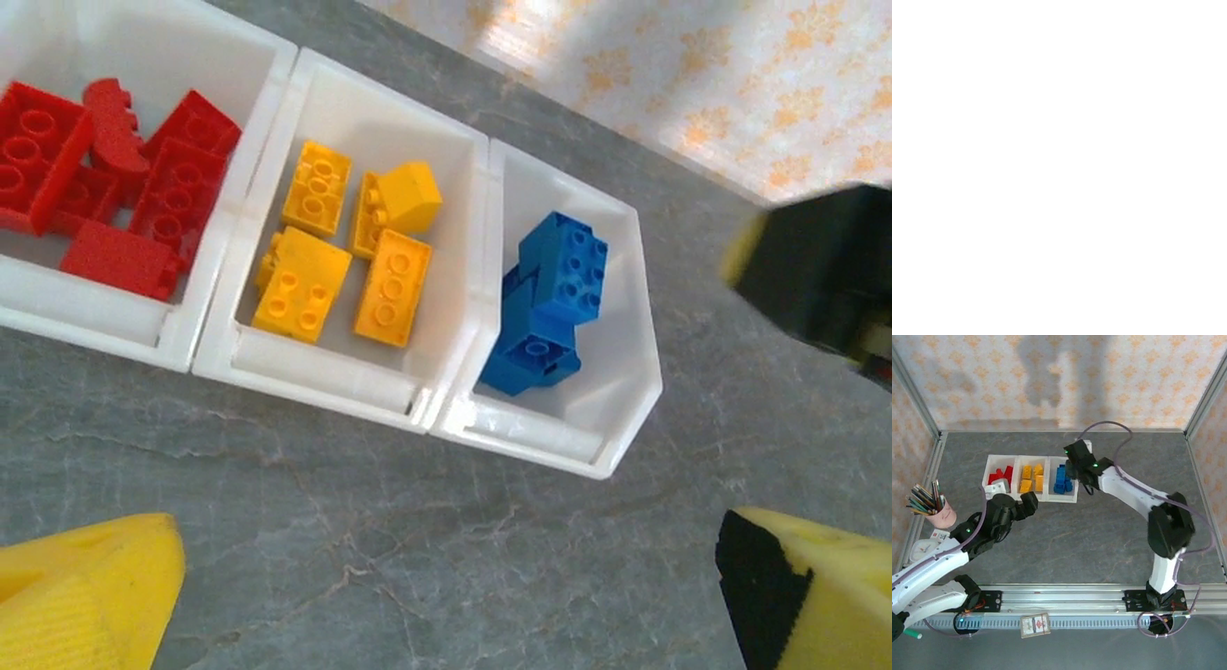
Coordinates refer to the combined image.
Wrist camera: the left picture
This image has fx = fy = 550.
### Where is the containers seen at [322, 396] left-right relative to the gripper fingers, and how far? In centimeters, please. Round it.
6 cm to the left.

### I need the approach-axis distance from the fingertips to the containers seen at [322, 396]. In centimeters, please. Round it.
Approx. 16 cm.

